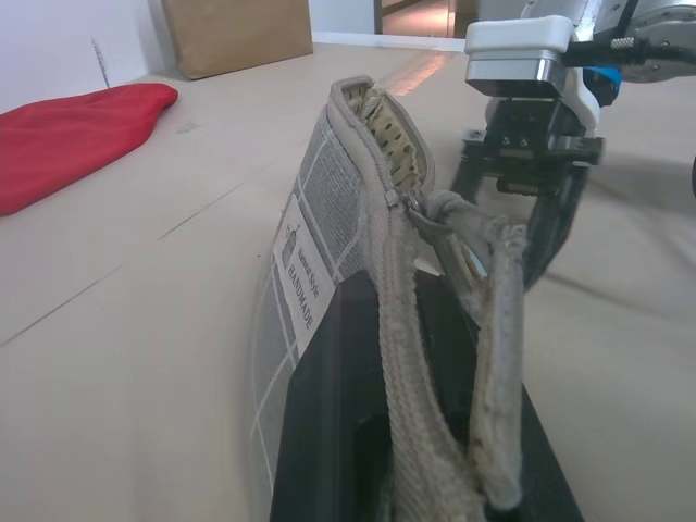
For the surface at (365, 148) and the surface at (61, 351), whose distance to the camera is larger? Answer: the surface at (61, 351)
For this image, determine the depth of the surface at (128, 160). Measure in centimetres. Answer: about 41.5 cm
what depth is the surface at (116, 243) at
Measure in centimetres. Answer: about 29.6 cm
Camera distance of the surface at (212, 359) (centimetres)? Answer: about 20.3 cm
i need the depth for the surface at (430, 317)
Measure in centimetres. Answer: about 6.6 cm
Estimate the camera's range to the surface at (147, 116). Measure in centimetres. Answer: about 47.2 cm
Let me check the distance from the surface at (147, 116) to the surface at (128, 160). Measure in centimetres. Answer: about 8.4 cm
